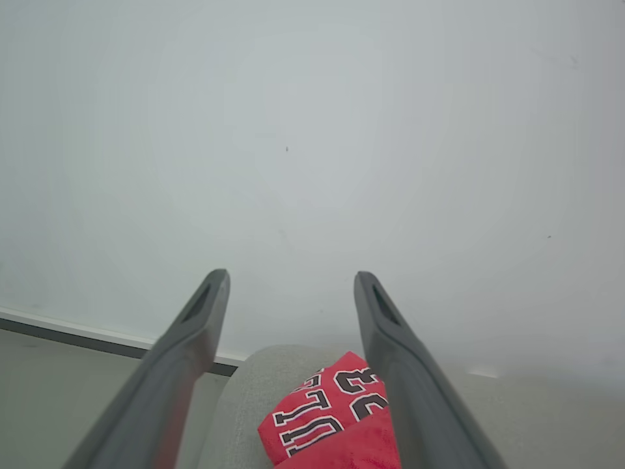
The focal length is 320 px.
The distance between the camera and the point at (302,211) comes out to 62.2 centimeters.
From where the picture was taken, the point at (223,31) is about 50.7 centimeters away.
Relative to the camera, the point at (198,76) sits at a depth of 53.3 centimeters.
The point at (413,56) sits 51.5 centimeters from the camera.
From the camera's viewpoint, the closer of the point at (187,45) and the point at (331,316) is the point at (187,45).
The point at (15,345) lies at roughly 68.9 centimeters from the camera.
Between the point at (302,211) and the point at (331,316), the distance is 26.1 centimeters.
